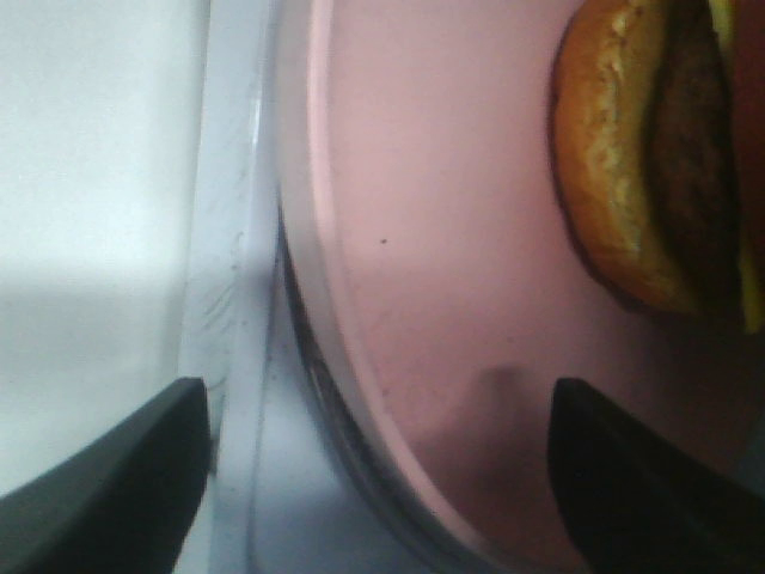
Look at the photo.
### What is the current distance between the fingertips and the burger at pixel (660, 107)? [cm] Roughly is fine. Reply in plain English.
The burger at pixel (660, 107) lies roughly 11 cm from the fingertips.

### What tool-frame translation puts the tip on the pink plate at pixel (452, 298)? [cm] Roughly is fine. Reply in plain English.
My fingers reach the pink plate at pixel (452, 298) once I move 2 cm to the right, 1 cm up and 3 cm forward.

